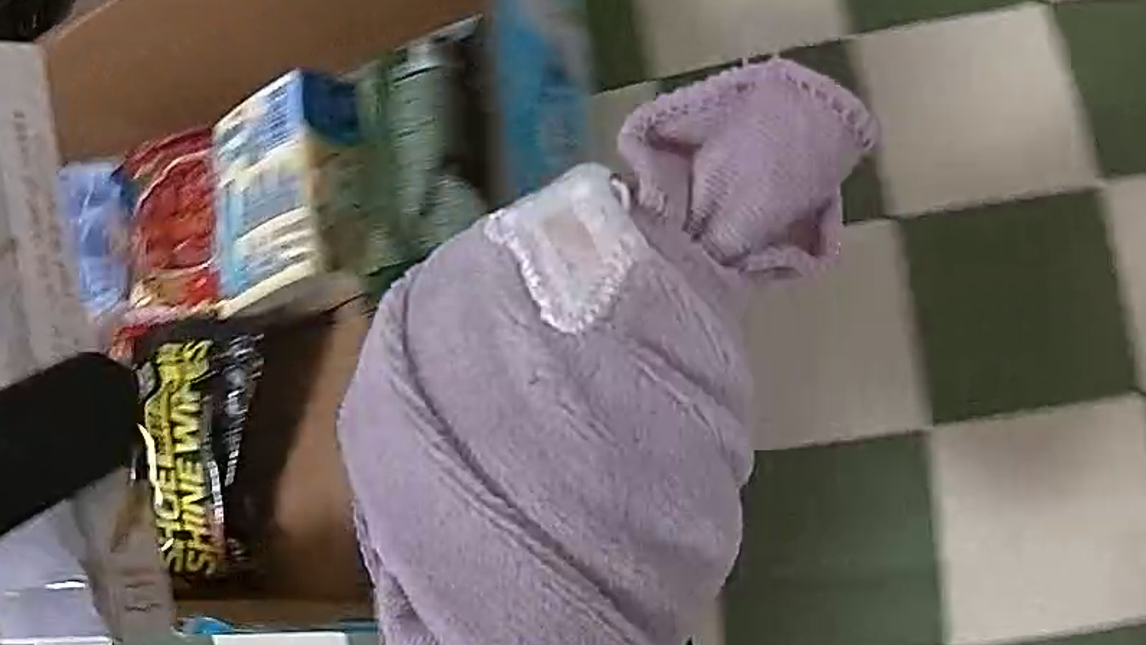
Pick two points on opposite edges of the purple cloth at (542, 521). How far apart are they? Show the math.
Physical size ≈ 4.1 cm
Opposite edges: (350, 482), (735, 560)
Size in the image = √((735 − 350)² + (560 − 482)²) = 393 px
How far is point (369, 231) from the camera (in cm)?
34.2
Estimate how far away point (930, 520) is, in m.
0.268
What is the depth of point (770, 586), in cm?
28.7
